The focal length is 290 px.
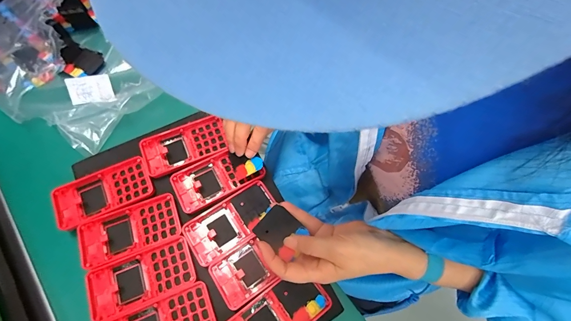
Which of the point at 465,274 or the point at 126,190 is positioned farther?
the point at 126,190

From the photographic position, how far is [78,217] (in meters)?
0.39

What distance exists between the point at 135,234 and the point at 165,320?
0.11m

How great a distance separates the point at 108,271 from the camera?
35.6 cm

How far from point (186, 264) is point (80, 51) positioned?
0.42m

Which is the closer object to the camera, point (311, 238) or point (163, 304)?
point (311, 238)

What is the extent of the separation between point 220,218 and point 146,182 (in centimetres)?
11.7

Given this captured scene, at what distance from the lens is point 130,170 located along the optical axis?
16.38 inches

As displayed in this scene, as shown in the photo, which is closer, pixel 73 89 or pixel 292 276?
pixel 292 276

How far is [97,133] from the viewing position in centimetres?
43.4

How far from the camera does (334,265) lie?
30.1cm

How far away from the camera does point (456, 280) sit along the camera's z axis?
325 millimetres

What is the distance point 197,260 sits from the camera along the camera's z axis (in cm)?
36.5

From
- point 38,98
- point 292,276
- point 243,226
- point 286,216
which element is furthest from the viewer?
point 38,98

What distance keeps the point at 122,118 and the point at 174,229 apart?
0.20m

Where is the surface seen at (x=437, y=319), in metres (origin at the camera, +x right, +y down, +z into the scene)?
(0.618, 0.647, 1.174)

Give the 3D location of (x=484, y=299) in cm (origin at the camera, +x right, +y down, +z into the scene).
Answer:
(20.7, 14.5, 30.1)

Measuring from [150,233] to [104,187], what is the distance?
0.328 feet

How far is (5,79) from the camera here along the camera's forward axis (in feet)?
1.40

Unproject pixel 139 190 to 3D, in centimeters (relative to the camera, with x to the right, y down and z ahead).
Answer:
(-20.4, 4.1, 40.3)

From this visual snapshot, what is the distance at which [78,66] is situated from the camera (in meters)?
0.48

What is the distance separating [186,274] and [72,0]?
49.8cm

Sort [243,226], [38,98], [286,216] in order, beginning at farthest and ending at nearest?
[38,98]
[243,226]
[286,216]
